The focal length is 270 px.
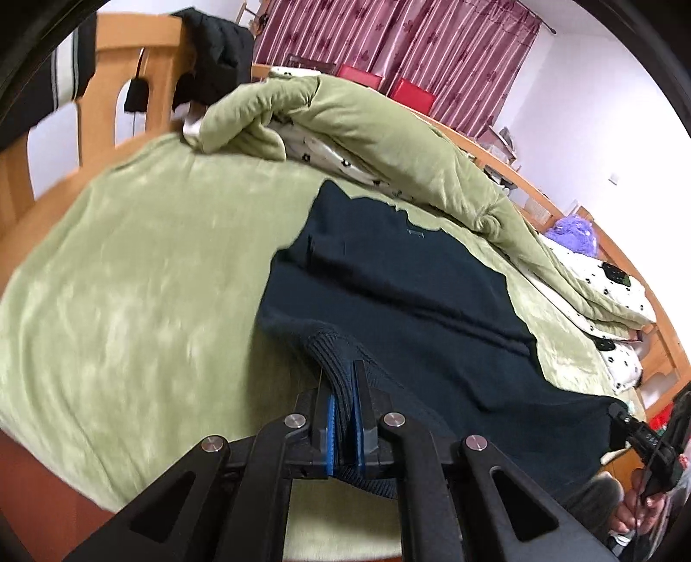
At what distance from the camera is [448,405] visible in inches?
11.69

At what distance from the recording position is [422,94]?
5.268 feet

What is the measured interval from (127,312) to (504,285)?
2.455ft

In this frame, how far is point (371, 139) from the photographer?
0.570 metres

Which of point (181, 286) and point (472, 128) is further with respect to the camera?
point (472, 128)

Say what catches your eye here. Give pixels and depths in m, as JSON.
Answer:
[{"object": "green plush blanket", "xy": [129, 281], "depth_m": 0.252}, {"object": "dark navy sweater", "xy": [432, 302], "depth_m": 0.392}, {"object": "rolled green quilt", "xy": [367, 129], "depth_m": 0.558}]

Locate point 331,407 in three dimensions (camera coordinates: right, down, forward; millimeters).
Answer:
(-3, 37, 88)

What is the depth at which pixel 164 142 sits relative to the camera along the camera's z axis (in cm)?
50.8

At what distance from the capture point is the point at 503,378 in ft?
1.196

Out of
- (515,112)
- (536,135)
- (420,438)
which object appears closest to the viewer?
(420,438)

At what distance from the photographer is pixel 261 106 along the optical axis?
1.599 feet

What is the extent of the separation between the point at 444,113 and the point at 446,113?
1.7 centimetres

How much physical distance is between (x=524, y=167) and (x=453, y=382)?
233.9 centimetres

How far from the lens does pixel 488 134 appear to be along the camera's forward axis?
1.806 m

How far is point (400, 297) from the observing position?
1.250 feet

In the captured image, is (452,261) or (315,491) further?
(452,261)

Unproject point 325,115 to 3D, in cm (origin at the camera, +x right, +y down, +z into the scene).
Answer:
(-3.9, -45.9, 54.3)

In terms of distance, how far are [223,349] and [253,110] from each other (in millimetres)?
560
